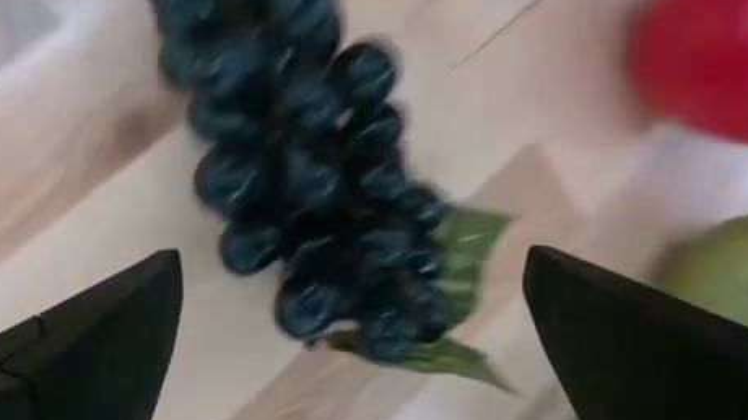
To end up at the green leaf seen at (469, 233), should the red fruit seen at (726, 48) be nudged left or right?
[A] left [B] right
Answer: A
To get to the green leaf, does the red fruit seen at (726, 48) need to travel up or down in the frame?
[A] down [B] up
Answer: A
